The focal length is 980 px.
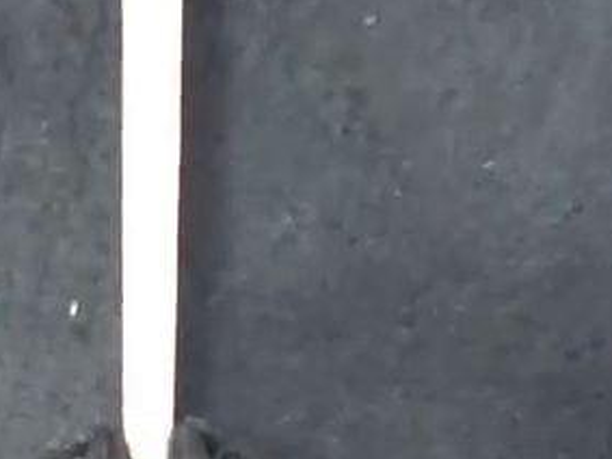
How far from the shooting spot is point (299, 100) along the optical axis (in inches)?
4.40

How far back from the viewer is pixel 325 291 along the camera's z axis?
0.389 ft

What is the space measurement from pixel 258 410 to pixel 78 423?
2.3 cm

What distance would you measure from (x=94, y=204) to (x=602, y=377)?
0.218ft

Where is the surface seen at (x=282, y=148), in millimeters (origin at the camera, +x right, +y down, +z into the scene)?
(-3, -9, 113)

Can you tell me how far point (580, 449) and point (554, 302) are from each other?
0.021m

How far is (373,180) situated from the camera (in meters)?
0.115

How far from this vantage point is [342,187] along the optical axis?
0.378ft

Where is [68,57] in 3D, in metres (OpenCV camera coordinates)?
(-0.026, -0.019, 0.108)

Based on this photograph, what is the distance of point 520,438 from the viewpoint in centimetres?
12.7

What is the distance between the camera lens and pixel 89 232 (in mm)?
114

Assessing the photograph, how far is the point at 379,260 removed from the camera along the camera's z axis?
11.8 centimetres

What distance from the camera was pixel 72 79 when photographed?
0.109m

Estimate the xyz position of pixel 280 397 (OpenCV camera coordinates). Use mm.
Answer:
(-3, 21, 122)

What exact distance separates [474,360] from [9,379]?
58mm

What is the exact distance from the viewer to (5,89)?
0.108m

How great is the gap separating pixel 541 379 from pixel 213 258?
0.044 metres
